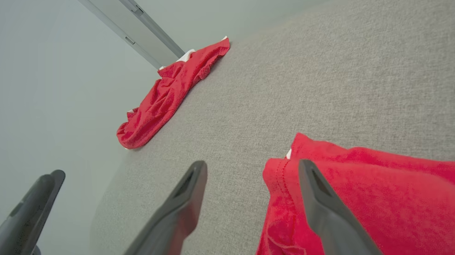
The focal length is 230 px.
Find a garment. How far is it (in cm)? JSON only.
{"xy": [181, 76], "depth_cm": 43.9}
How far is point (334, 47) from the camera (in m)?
0.25
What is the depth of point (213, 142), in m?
0.30
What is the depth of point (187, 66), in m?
0.44
